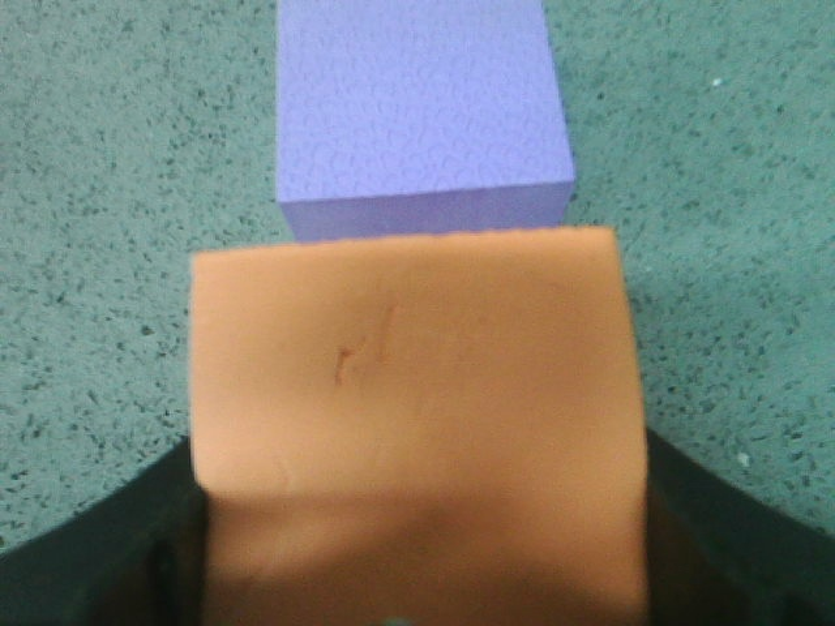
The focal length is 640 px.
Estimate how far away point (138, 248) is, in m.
0.190
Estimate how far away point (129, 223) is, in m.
0.194
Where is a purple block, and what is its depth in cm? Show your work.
Pixel: (422, 124)
Endpoints: (278, 120), (562, 120)
Apparent size = 562 - 278 = 284 px
Actual size: about 5.9 cm
Distance from the camera = focal length * actual size / apparent size = 640 * 5.9 / 284 = 13.3 cm
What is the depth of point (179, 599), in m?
0.078
